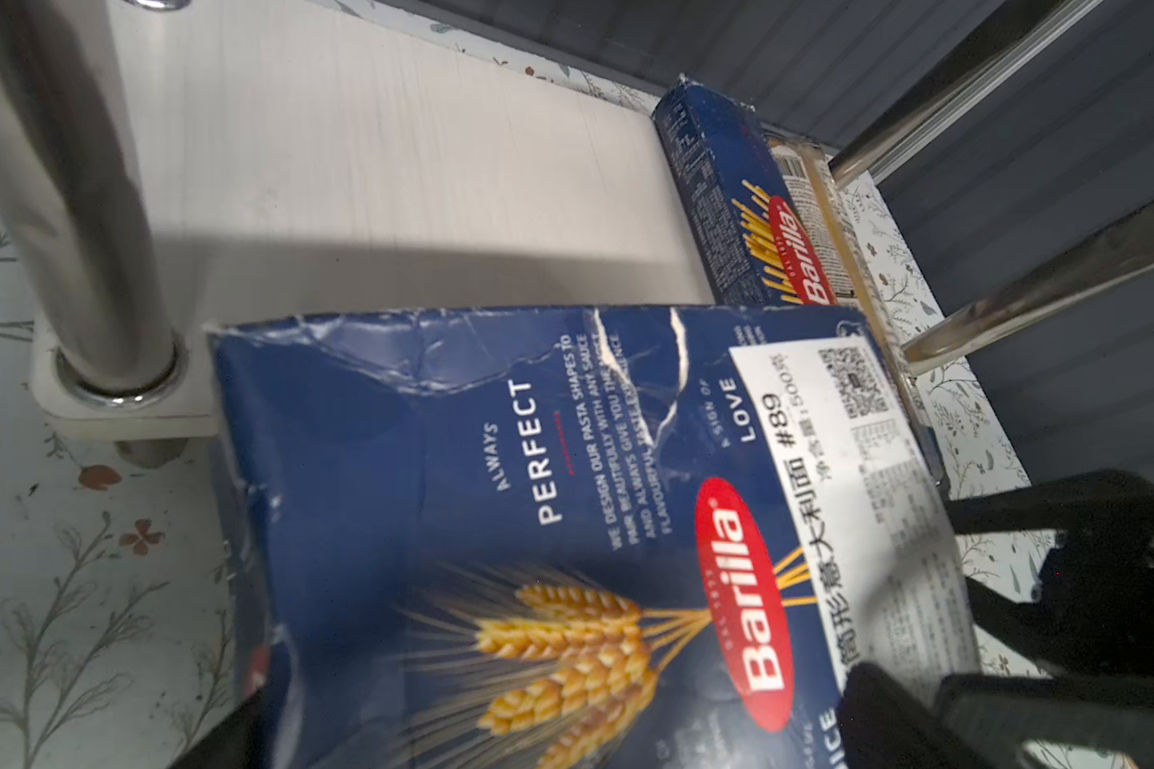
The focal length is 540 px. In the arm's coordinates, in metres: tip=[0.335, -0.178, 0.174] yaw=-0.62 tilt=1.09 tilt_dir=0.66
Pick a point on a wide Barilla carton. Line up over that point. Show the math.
Wide Barilla carton: at (589, 529)
Going straight down, the gripper lands at: (560, 701)
Gap right in the image: about 0.003 m
Gap up in the image: about 0.028 m
Image right, in the arm's axes = (cos(yaw), sin(yaw)) = (cos(-0.62), sin(-0.62)) = (0.814, -0.581)
Image up, in the arm's axes = (-sin(yaw), cos(yaw)) = (0.581, 0.814)
Move = gap right * image right + gap up * image up = 0.003 * (0.814, -0.581) + 0.028 * (0.581, 0.814) = (0.019, 0.021) m
New position = tip + move = (0.335, -0.178) + (0.019, 0.021) = (0.354, -0.157) m
Length of the move = sqrt(0.019^2 + 0.021^2) = 0.028 m
Lined up before the move (within 0.02 m)? 0.028 >= 0.02, so no
